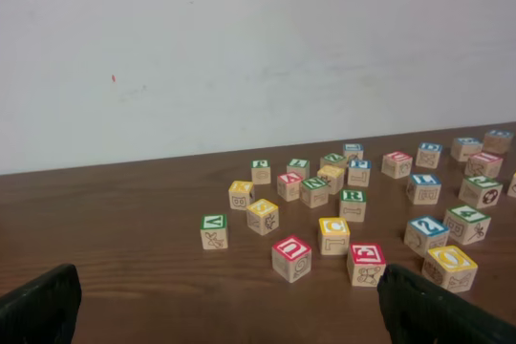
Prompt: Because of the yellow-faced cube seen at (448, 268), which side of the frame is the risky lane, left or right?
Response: Right

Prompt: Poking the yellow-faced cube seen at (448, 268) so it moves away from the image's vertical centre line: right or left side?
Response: Left

